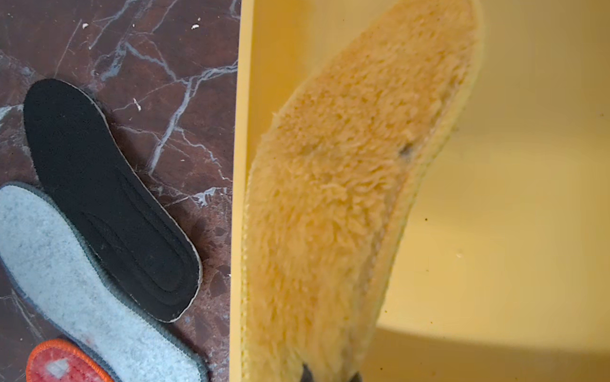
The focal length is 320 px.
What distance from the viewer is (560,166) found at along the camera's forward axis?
187 millimetres

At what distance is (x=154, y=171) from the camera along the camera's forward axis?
0.275m

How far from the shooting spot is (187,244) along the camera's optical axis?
249mm

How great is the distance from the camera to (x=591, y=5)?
0.616 feet

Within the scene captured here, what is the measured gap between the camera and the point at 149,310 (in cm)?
25.6

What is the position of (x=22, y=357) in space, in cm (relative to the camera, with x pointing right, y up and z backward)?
(-24.9, -13.8, -30.2)

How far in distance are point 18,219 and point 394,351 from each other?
0.332 metres

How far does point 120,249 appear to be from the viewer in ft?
0.877

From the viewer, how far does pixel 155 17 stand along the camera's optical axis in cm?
28.3

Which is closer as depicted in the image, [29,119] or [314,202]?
[314,202]

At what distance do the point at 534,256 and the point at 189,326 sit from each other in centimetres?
25.0

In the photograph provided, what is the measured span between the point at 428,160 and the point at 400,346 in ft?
0.523

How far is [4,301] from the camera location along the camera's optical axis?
310 mm

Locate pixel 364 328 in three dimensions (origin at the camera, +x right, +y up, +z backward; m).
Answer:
(0.014, -0.031, -0.076)

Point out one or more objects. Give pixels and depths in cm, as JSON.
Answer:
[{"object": "fluffy yellow-orange insole", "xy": [356, 183], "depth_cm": 8.9}, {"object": "box", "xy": [596, 152], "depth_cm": 18.3}]

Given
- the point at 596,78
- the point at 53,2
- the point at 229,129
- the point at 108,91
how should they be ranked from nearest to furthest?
the point at 596,78 < the point at 229,129 < the point at 108,91 < the point at 53,2

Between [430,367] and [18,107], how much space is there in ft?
1.334

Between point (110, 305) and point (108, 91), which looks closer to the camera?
point (110, 305)
